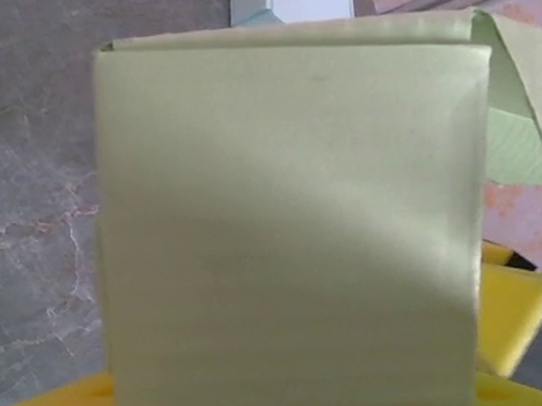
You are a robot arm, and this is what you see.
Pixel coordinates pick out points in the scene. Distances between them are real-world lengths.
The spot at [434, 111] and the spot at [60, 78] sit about 325mm from each other.
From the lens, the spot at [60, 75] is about 344mm away.
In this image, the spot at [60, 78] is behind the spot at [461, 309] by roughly 282mm.
